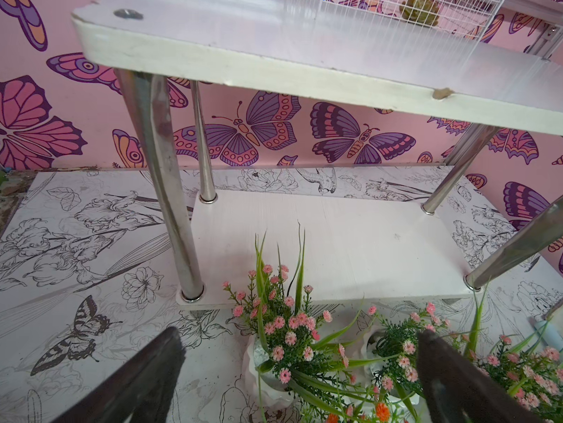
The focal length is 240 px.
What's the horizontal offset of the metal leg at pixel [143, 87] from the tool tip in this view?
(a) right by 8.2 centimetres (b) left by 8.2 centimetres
(b)
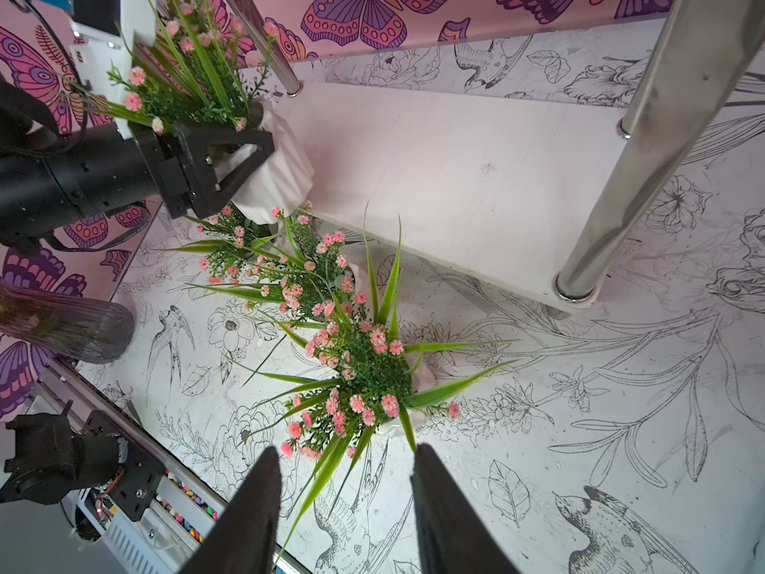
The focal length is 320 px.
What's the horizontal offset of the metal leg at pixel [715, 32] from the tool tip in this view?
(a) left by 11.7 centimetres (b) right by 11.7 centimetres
(b)
